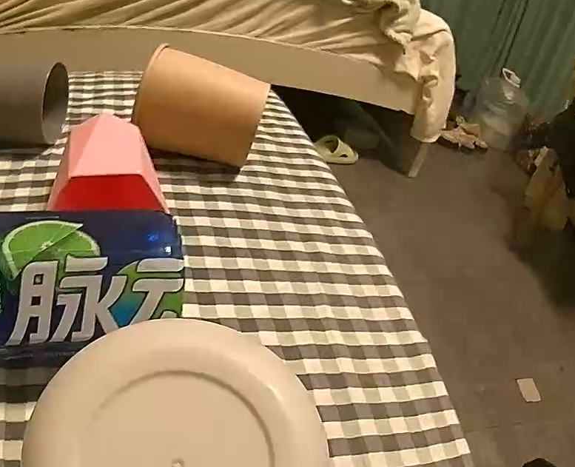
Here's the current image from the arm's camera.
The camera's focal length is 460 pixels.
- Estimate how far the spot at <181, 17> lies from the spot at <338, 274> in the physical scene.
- That's roughly 106.7 cm.
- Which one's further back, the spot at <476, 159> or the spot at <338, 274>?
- The spot at <476, 159> is further away.
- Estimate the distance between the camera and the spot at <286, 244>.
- I'd estimate 30.6 cm.
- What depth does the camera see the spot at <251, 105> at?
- Around 32.0 cm.
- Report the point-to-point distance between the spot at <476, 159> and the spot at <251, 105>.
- They're about 215.4 cm apart.
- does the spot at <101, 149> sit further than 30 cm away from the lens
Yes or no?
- No.
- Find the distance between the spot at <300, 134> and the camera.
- The camera is 44.8 cm from the spot at <300, 134>.
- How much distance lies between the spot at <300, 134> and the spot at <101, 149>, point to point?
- roughly 24.7 cm
